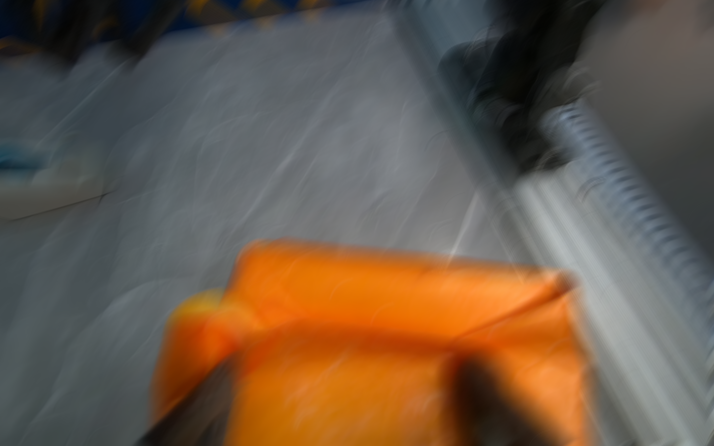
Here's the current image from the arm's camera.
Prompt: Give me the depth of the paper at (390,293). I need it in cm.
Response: 10.8 centimeters, roughly.

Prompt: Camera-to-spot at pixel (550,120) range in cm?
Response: I'd estimate 32.4 centimeters.

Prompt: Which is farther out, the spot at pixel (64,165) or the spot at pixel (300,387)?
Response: The spot at pixel (64,165) lies farther out.

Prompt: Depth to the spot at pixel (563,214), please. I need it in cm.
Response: 27.3 centimeters or so.

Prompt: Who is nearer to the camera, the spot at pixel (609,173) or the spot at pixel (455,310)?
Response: It looks like the spot at pixel (455,310) is nearer.

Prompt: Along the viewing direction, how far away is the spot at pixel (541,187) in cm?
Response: It's 28.7 centimeters away.

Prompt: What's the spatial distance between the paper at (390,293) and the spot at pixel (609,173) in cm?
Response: 32.6 centimeters or so.

